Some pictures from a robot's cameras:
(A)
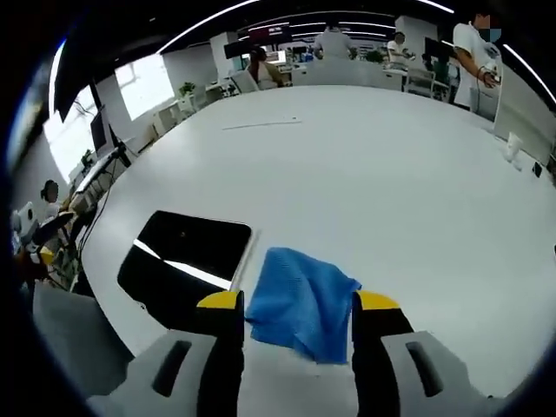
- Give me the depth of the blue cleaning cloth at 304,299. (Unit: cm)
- ~14.1 cm.
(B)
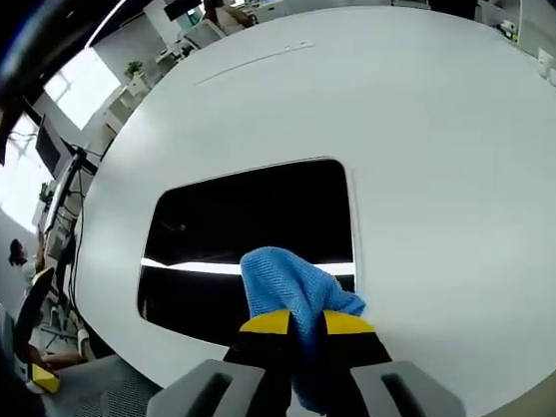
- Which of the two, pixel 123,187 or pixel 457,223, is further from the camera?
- Pixel 123,187.
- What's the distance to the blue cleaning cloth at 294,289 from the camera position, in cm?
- ~10.3 cm.
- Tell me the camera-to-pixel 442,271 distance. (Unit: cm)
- ~10.4 cm.
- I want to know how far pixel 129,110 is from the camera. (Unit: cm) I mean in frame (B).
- ~267.4 cm.
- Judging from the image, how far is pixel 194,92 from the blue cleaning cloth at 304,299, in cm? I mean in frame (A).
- ~390.3 cm.
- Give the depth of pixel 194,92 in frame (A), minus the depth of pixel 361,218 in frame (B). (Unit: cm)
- 250.8 cm.
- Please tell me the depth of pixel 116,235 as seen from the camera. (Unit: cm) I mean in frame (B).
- ~25.5 cm.
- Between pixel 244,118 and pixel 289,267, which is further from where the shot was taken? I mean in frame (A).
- Pixel 244,118.
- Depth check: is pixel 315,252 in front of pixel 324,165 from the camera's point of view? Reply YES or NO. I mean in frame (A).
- YES.
